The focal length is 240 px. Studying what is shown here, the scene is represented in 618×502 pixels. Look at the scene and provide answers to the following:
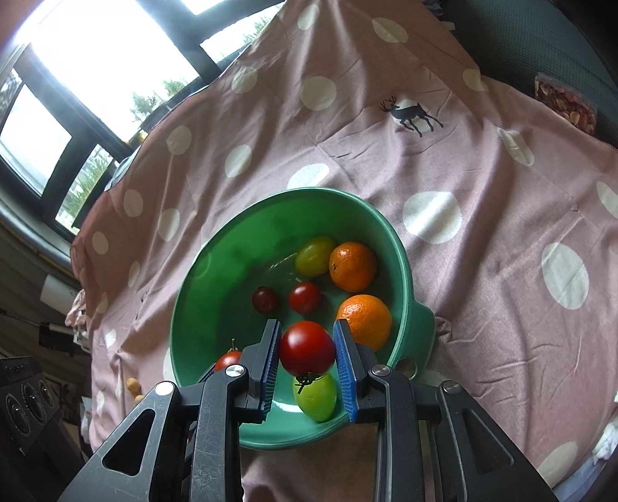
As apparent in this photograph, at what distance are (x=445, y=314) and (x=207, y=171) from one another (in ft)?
1.517

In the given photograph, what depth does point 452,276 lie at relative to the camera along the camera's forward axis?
16.6 centimetres

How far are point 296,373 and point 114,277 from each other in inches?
26.90

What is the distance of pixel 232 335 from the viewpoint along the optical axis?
23.4 cm

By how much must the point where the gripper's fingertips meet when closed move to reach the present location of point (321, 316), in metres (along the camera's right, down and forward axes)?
(0.011, 0.010, 0.085)

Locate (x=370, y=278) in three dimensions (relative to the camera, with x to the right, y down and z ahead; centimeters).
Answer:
(5.1, 1.1, 18.9)

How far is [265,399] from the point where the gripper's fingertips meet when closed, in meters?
0.062

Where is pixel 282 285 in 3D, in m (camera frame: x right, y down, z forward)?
(-0.026, 0.021, 0.247)

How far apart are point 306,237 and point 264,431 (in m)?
0.180

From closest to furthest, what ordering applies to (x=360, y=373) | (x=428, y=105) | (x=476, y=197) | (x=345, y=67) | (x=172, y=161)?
(x=360, y=373) < (x=476, y=197) < (x=428, y=105) < (x=345, y=67) < (x=172, y=161)

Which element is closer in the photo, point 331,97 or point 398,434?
point 398,434

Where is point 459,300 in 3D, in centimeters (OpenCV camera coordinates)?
(12.1, 2.8, 16.1)

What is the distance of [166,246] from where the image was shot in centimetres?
42.7

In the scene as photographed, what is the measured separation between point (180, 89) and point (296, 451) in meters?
1.345

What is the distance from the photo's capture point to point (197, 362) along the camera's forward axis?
187mm

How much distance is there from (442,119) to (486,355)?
32.1 cm

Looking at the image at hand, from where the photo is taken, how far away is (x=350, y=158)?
30.6cm

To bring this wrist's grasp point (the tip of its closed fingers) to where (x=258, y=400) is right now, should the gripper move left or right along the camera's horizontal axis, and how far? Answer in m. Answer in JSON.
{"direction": "left", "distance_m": 0.017}

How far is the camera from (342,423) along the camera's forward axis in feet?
0.313

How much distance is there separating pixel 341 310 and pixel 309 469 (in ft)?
0.462

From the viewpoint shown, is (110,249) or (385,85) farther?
(110,249)

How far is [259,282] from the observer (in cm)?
25.6

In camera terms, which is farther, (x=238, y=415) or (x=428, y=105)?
(x=428, y=105)

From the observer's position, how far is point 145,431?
4.6cm

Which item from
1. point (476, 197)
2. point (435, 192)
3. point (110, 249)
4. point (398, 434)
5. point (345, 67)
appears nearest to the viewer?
point (398, 434)

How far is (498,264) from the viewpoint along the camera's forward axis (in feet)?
0.526

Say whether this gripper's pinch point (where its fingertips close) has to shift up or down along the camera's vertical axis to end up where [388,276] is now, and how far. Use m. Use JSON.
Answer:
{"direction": "up", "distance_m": 0.028}
